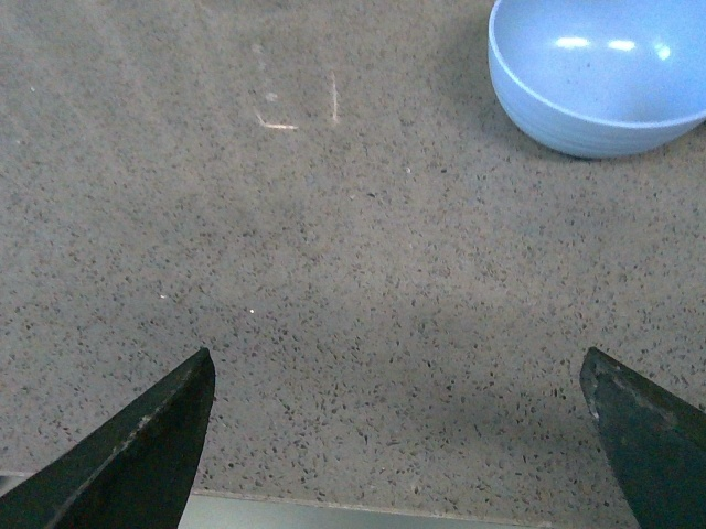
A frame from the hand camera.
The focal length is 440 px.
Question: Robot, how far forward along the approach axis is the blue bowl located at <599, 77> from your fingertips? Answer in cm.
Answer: 23 cm

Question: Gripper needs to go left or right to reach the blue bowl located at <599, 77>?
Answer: right

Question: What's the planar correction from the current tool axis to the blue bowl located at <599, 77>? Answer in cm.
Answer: right 15 cm, then up 4 cm

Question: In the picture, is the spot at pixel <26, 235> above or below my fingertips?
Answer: above

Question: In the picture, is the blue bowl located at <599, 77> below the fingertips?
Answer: no

